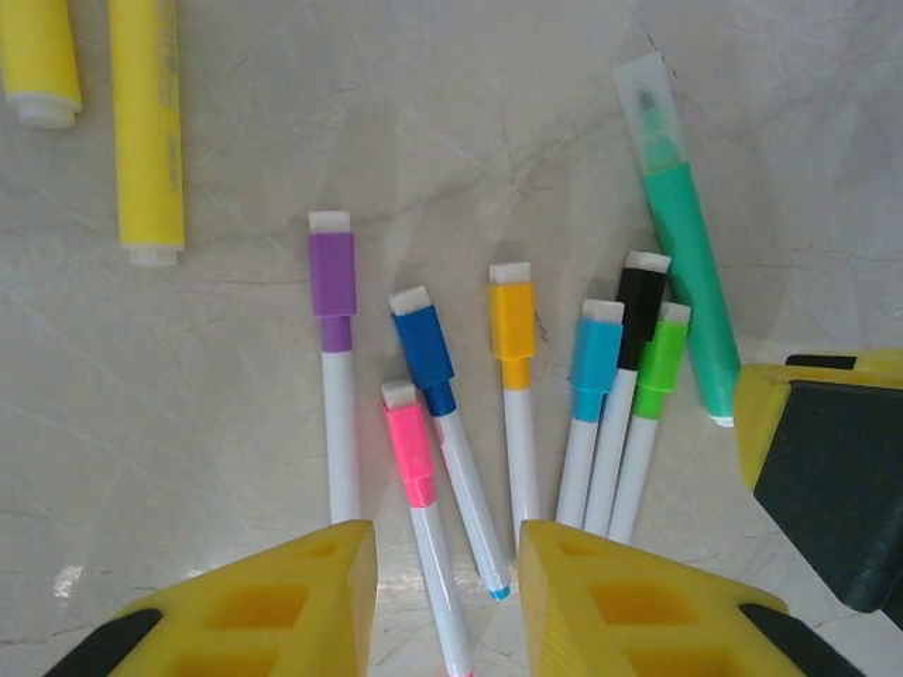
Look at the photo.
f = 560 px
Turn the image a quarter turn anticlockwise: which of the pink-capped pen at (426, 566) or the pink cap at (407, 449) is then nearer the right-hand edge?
The pink-capped pen
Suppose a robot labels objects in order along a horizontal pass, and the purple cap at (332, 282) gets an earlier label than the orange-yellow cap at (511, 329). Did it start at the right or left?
Left
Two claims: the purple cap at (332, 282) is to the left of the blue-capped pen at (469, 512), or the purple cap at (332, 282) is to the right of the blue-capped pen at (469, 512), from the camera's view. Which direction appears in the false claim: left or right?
Right
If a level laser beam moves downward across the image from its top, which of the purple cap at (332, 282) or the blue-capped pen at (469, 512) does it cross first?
The purple cap
